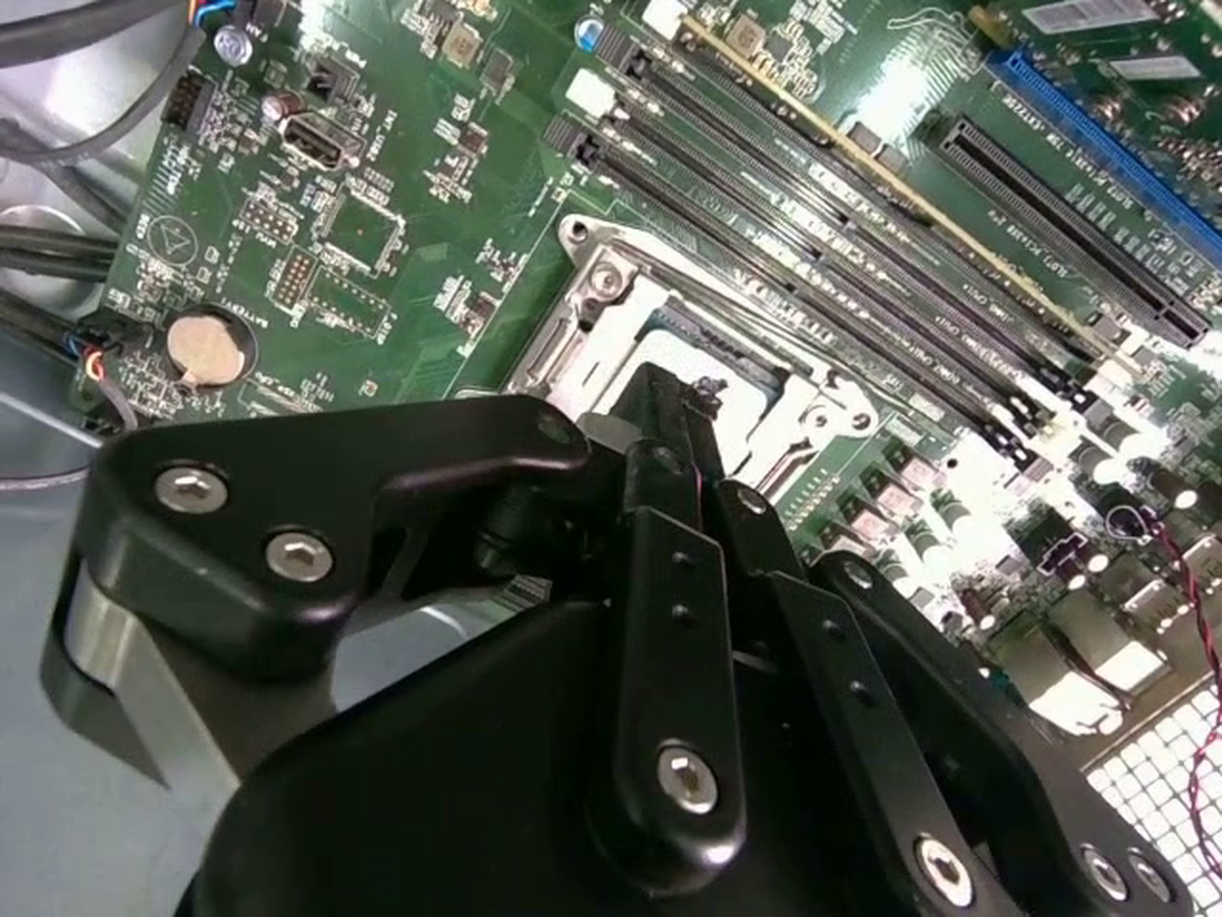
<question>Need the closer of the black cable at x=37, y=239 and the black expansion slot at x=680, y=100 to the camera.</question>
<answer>The black expansion slot</answer>
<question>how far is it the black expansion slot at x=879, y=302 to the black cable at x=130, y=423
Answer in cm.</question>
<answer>~19.8 cm</answer>
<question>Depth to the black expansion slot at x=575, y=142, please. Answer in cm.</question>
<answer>~16.2 cm</answer>
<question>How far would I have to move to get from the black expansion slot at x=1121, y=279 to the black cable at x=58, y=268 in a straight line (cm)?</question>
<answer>~27.7 cm</answer>
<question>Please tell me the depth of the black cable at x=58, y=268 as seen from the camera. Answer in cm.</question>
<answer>~20.1 cm</answer>
